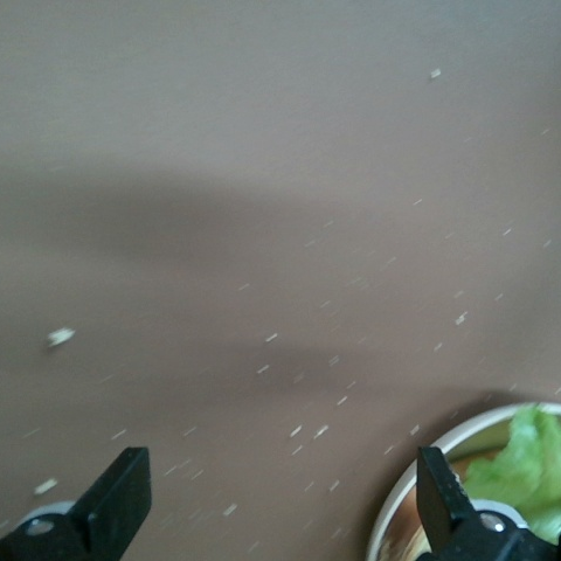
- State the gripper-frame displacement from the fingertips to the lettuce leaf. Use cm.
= right 16.2, down 6.6, forward 10.9
